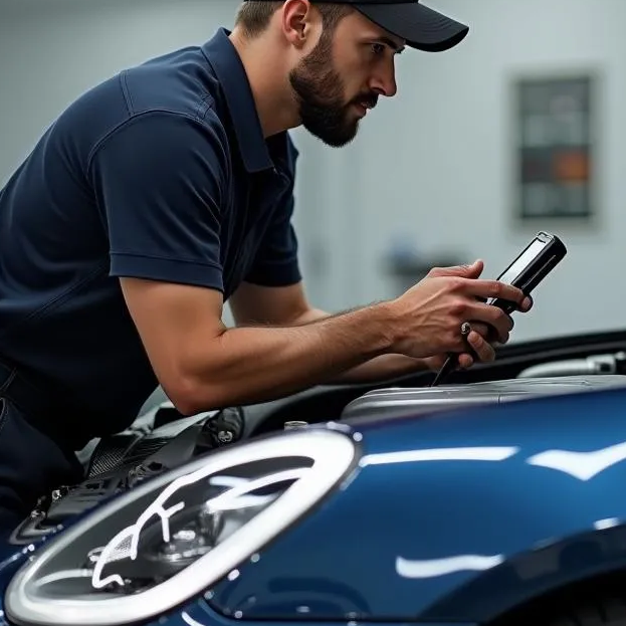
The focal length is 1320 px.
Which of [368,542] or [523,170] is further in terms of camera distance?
[523,170]

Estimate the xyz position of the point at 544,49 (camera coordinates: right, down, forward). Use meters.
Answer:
(1.37, -1.56, 7.74)

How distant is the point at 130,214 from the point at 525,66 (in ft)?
21.6

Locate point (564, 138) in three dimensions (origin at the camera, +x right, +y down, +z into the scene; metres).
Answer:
(1.47, -1.02, 7.66)

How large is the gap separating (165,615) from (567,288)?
6873 millimetres

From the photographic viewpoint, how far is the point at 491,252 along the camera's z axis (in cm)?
808

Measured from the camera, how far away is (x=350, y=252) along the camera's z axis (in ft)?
27.6

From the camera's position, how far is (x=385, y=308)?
5.40 ft

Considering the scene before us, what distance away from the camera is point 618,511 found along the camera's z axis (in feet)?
3.45

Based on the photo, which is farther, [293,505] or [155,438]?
[155,438]

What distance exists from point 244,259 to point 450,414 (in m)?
0.74

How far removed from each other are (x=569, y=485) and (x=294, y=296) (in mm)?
1144

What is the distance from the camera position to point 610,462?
108 cm

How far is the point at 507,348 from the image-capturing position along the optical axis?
212cm

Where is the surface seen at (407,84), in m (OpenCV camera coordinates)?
(0.59, -1.42, 8.21)

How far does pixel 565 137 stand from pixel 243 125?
6196 millimetres

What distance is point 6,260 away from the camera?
5.69ft

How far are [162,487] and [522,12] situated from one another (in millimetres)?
6979

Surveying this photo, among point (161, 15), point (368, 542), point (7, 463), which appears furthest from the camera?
point (161, 15)

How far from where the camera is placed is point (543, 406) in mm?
1153

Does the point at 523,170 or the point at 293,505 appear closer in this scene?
the point at 293,505

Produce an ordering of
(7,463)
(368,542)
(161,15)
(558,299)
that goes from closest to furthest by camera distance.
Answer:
(368,542)
(7,463)
(558,299)
(161,15)

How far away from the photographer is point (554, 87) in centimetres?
771
